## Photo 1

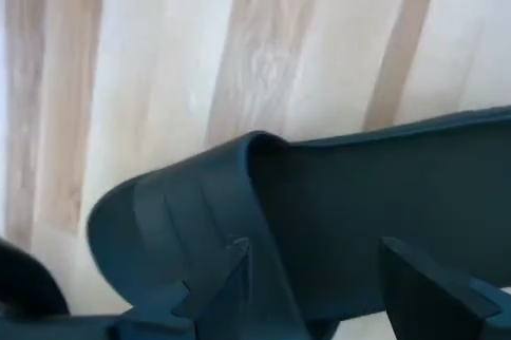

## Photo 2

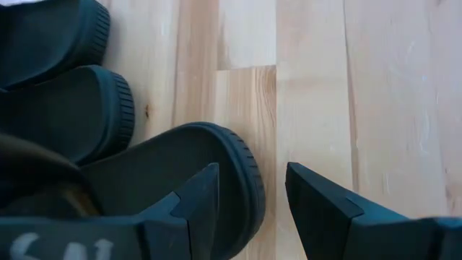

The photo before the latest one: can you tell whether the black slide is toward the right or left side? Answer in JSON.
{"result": "right"}
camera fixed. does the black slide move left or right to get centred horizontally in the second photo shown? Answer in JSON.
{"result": "right"}
